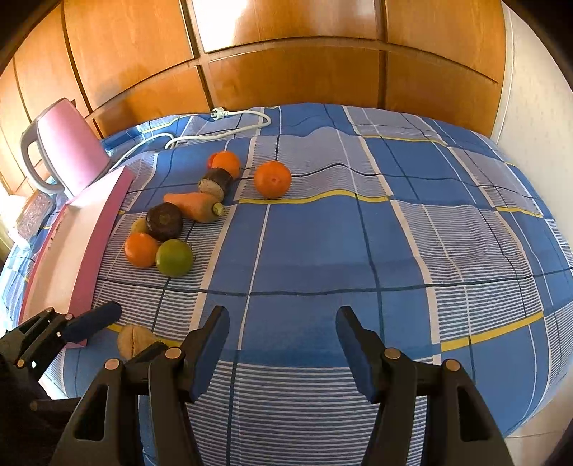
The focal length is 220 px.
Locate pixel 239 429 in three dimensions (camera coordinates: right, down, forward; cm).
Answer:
(-2.8, 11.7, 9.0)

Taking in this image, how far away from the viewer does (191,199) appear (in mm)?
206

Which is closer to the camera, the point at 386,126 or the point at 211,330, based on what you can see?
the point at 211,330

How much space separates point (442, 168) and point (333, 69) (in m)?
0.300

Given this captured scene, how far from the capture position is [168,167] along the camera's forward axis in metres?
0.305

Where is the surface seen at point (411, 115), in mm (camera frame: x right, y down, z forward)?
(271, -260, 375)

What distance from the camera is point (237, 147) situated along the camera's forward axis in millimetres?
299

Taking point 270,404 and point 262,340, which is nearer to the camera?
point 270,404

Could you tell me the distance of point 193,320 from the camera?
142mm

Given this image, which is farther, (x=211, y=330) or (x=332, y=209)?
(x=332, y=209)

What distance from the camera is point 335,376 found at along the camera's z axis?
0.109 metres

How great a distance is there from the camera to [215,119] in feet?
1.407

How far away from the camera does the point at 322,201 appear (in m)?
0.214

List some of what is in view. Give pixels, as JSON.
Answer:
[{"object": "white cord", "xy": [227, 134]}, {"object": "pink kettle", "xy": [71, 150]}]

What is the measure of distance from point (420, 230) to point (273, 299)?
147 millimetres

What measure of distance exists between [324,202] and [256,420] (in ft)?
0.623

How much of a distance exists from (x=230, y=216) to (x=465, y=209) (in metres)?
0.266

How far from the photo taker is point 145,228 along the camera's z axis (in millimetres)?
198
